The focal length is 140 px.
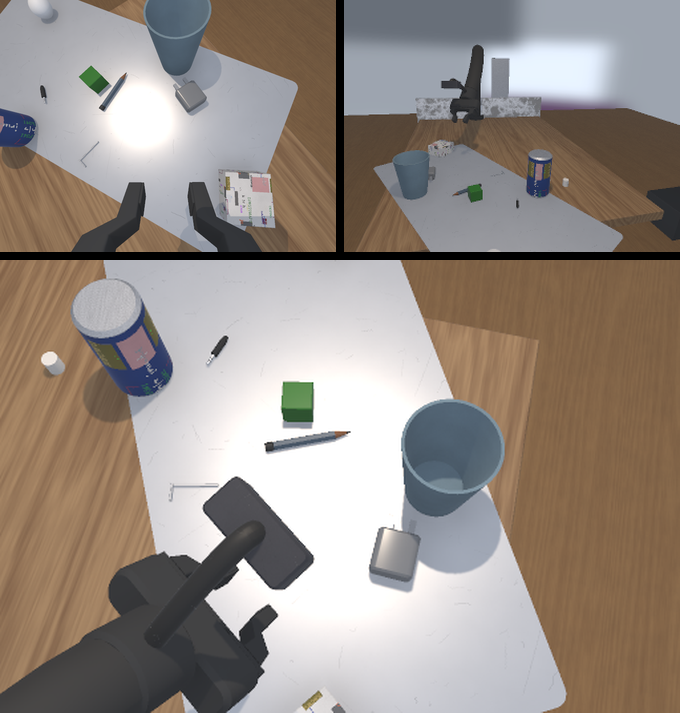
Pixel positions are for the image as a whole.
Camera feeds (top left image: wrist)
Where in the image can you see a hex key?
(86, 153)

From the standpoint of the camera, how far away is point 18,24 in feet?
1.12

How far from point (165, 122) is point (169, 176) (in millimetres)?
99

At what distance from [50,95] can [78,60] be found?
9.7cm

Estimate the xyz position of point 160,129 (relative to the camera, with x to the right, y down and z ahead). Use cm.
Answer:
(-1.4, 0.8, 27.1)

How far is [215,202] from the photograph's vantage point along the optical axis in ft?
0.79

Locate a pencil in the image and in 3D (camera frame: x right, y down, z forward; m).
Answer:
(112,92), at (-0.110, -0.066, 0.282)

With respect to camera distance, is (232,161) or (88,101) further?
(88,101)

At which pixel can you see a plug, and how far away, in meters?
(190, 95), 0.253 meters

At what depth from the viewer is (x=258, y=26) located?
1325 millimetres

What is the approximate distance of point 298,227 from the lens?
22.7 cm

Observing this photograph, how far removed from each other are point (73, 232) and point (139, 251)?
0.392 feet

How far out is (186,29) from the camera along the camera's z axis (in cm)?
25.4

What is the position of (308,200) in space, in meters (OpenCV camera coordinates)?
(0.231, 0.123, 0.233)

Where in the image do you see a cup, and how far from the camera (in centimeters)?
(177, 25), 25.1 centimeters

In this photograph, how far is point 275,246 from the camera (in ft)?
0.73

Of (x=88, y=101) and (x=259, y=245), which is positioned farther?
(x=88, y=101)

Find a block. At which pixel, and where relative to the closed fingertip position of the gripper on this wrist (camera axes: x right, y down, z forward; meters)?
(94, 80), offset (-0.137, -0.134, 0.157)

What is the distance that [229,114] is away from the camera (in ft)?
0.88

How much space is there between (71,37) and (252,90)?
0.41 m

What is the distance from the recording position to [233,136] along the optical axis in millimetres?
260

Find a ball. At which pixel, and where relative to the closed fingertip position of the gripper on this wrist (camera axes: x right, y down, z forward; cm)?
(41, 8), offset (-27.4, -30.3, 20.0)
